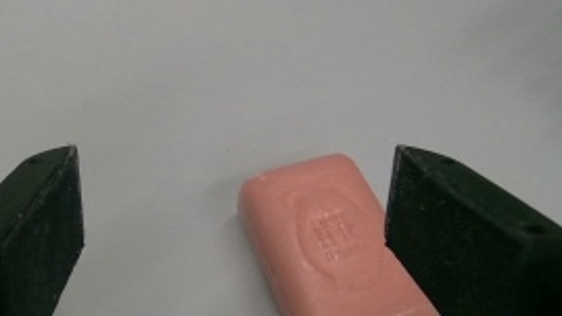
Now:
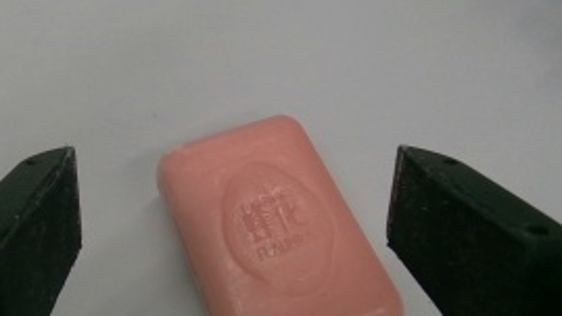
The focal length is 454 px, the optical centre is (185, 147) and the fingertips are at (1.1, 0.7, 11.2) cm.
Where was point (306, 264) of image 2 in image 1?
[363, 267]
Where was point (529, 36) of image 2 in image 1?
[537, 99]
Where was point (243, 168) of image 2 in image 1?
[311, 192]
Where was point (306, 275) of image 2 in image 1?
[363, 275]
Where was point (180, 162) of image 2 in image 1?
[261, 186]
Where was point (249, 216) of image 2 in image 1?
[318, 229]
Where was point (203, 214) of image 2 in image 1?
[282, 226]
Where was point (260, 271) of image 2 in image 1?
[328, 270]
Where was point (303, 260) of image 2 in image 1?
[361, 264]
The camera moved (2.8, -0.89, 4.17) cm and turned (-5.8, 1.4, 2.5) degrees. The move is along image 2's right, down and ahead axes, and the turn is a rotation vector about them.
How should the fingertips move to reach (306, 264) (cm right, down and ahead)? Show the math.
In image 1: (363, 267)
Lens distortion: small
Without the rotation = (363, 267) rotated by (5.8, -1.4, -2.5) degrees = (351, 211)
Disparity in y = 211 - 264 = -53 px
Pixels from centre = 211 - 147 = 64 px
Depth = (focal length * move down - pixels from centre * move ahead) / disparity = (454 * (-0.89) - 64 * 4.17) / (-53) = (-404.06 - 266.88) / (-53) = -670.94 / (-53) = 12.7 cm
Right of the camera = (x - centre x) * depth / focal length = (306 - 185) * 12.7 / 454 = 3.4 cm
Down from the camera = (y - centre y) * depth / focal length = (264 - 147) * 12.7 / 454 = 3.3 cm
From the fingertips = (right, down, depth) - fingertips = (3.4, 3.3, 12.7) - (1.1, 0.7, 11.2) = (2.3, 2.6, 1.5) cm
Between the fingers? no
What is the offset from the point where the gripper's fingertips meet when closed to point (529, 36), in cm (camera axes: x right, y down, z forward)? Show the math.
In image 1: (537, 99)
Lens distortion: small
Without the rotation = (537, 99) rotated by (5.8, -1.4, -2.5) degrees = (522, 38)
Disparity in x = 522 - 529 = -7 px, too small to triangulate
Depth by eye ~ 21.3 cm
Right of the camera ~ 16.3 cm
Down from the camera ~ -5.3 cm
From the fingertips = (right, down, depth) - fingertips = (16.3, -5.3, 21.3) - (1.1, 0.7, 11.2) = (15.2, -6.0, 10.1) cm
Between the fingers? no
